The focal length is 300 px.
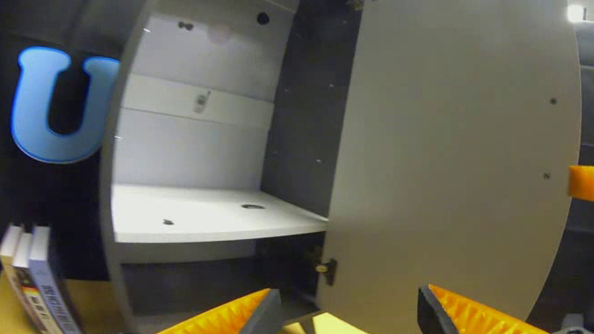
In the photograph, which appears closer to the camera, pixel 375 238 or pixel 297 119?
pixel 375 238

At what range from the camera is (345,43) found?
19.89 inches

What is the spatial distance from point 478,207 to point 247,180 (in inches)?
20.88

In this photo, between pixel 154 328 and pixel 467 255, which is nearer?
pixel 467 255

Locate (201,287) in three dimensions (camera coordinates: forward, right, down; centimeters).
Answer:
(52.1, -20.3, 27.4)

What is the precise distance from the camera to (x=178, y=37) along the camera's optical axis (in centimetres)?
53.3

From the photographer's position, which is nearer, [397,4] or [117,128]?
[117,128]

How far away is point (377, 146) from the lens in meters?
0.424

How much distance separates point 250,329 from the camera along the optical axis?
104mm

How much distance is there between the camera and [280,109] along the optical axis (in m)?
0.669

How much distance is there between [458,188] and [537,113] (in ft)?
0.474

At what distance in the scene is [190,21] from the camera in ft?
1.767

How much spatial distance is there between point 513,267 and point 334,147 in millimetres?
365

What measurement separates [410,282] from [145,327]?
1.384ft

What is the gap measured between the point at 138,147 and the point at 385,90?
1.602ft

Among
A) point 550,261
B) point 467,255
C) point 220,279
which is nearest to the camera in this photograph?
point 550,261

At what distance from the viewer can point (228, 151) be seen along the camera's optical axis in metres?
0.657

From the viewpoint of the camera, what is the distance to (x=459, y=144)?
1.041 ft

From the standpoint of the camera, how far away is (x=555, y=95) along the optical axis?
8.49 inches

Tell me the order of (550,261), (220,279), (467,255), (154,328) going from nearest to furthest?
(550,261)
(467,255)
(154,328)
(220,279)

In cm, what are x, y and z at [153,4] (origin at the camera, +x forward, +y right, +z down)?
(24.2, -16.9, -19.6)

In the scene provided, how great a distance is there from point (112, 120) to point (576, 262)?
1.536 meters

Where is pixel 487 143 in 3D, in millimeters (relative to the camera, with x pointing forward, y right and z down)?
(287, 224, -30)
